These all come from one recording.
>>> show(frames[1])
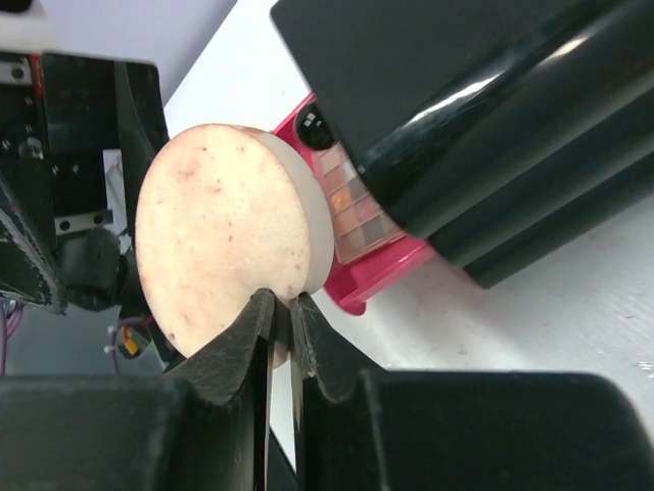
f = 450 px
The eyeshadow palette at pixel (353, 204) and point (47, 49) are 214 millimeters apart.
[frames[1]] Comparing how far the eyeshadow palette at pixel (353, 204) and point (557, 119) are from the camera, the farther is the eyeshadow palette at pixel (353, 204).
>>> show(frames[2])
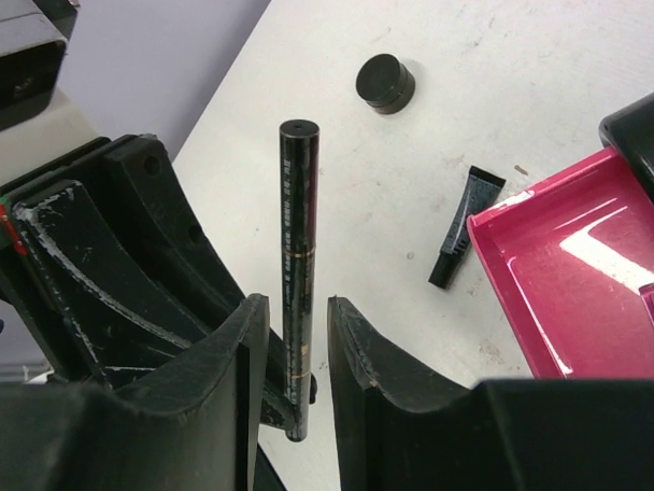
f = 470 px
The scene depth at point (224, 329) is 109 millimeters.
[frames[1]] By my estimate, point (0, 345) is 760 millimeters from the camera.
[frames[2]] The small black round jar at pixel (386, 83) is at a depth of 413 millimeters.
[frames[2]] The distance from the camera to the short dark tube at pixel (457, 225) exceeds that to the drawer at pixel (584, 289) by 162 millimeters.
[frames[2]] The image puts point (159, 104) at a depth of 594 millimeters.
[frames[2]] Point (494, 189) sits 368 millimeters from the camera.
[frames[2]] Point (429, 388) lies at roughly 76 millimeters from the camera.
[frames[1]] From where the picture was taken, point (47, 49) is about 212 millimeters away.
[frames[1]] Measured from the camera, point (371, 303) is 390 millimeters away.
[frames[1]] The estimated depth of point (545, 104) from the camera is 184 millimeters.
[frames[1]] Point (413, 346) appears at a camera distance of 359 millimeters.
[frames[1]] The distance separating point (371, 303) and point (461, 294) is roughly 77 millimeters.
